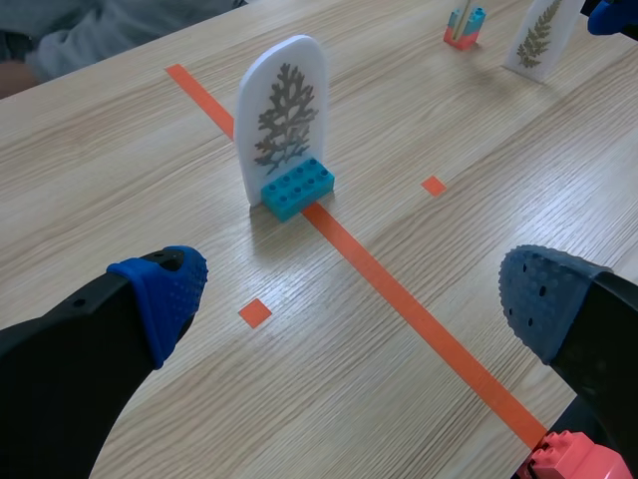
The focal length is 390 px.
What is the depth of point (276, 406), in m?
0.284
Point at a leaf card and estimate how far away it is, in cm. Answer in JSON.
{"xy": [284, 120], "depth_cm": 31.3}
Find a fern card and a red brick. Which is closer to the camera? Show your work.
Fern card: pixel (539, 35), depth ≈ 45.1 cm
Red brick: pixel (573, 461), depth ≈ 25.3 cm
Depths: 25.3 < 45.1
Answer: red brick
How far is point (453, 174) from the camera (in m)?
0.404
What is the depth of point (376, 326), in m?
0.316
